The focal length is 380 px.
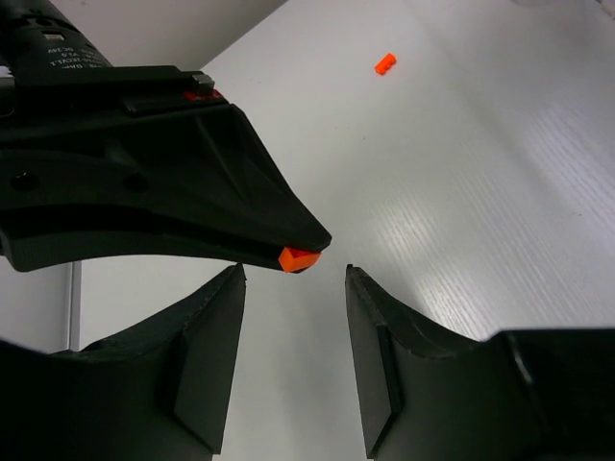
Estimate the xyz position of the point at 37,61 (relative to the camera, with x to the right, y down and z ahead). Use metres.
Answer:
(-0.113, -0.070, 0.154)

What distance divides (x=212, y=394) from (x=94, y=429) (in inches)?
2.06

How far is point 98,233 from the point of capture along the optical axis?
151mm

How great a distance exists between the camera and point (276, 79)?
51.4cm

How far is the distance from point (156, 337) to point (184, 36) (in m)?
0.68

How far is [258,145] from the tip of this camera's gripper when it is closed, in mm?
69

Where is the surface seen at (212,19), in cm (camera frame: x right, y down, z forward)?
(-16.5, -35.5, 62.7)

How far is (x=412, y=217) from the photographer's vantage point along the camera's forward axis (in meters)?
0.34

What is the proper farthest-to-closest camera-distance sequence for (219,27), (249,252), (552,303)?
1. (219,27)
2. (552,303)
3. (249,252)

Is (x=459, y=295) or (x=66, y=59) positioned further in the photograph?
(x=459, y=295)

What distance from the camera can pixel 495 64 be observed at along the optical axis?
0.36 meters

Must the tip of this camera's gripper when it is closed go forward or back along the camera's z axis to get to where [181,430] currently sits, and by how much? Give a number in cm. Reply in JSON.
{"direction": "back", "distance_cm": 7.1}

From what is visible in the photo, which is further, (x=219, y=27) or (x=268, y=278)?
(x=219, y=27)

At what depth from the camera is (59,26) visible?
0.17 meters

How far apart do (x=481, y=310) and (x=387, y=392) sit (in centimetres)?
24.4

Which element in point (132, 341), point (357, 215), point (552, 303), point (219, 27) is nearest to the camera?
point (132, 341)

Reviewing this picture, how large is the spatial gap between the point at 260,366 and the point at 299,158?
0.23m

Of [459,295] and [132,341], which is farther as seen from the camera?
[459,295]

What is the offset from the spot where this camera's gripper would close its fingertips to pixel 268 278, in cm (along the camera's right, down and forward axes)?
(-3.8, 3.1, 24.8)

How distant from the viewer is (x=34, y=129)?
4.84 inches

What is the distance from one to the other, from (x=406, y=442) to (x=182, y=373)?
4.7cm

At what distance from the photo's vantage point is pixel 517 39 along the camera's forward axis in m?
0.36

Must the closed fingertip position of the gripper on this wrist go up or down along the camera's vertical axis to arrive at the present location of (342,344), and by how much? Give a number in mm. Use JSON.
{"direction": "down", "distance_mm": 82}

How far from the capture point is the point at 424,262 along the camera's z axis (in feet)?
1.06

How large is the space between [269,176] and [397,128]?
250mm

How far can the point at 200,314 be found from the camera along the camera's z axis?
9.6 cm

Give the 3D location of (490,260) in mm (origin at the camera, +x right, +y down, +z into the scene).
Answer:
(143, 24, 299)
